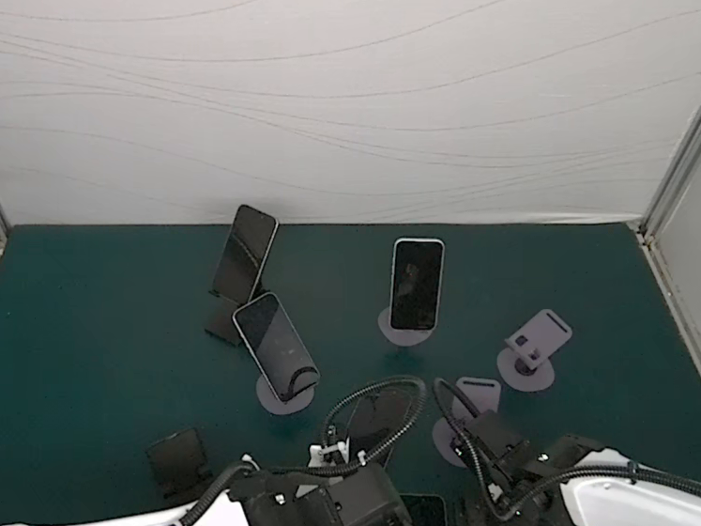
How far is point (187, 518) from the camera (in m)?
0.500
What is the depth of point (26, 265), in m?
1.229
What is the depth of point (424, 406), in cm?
61.4
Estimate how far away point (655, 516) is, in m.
0.546
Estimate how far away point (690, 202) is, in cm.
119.4
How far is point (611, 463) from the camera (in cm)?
61.4
